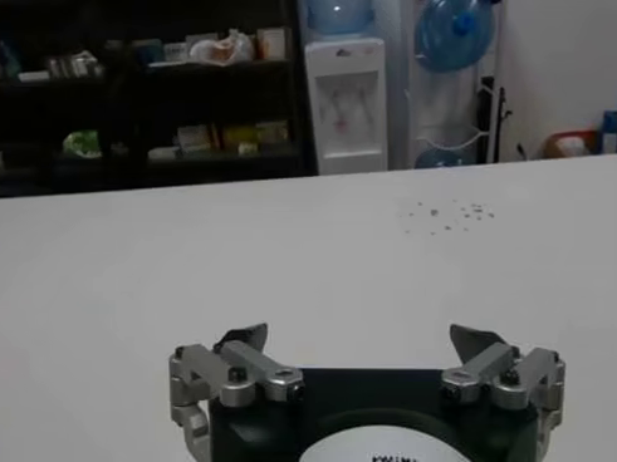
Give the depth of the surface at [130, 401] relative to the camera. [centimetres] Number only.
32.4
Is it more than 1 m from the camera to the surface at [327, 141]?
Yes.
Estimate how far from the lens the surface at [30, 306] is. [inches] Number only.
17.9
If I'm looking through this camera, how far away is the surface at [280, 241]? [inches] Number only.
19.8
